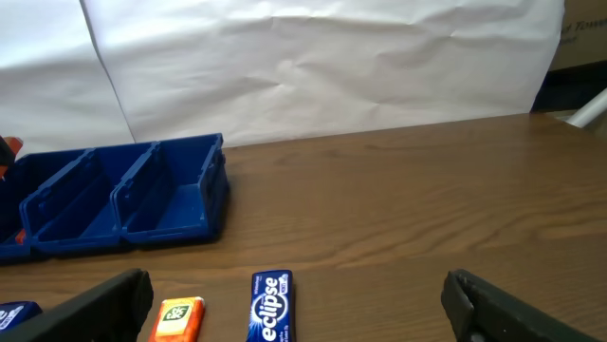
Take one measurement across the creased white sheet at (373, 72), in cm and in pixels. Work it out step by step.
Actual size ≈ 80.0 cm
Edges: (109, 72), (544, 72)
Size in the image = 544 − 109 = 435 px
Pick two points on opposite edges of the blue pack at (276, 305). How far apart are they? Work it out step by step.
Actual size ≈ 3.7 cm
Edges: (250, 305), (293, 305)
Size in the image = 293 − 250 = 43 px
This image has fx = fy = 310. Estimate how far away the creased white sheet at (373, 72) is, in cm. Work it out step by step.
Depth = focal length × actual size / size in the image = 310 × 80.0 / 435 = 57.0 cm
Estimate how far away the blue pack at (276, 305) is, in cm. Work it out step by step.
Depth = focal length × actual size / size in the image = 310 × 3.7 / 43 = 26.7 cm
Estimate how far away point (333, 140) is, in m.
0.606
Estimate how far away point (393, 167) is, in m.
0.494
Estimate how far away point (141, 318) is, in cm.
9.2
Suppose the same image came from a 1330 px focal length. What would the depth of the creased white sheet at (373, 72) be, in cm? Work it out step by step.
Depth = focal length × actual size / size in the image = 1330 × 80.0 / 435 = 244.6 cm
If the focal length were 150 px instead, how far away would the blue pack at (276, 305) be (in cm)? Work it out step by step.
Depth = focal length × actual size / size in the image = 150 × 3.7 / 43 = 12.9 cm
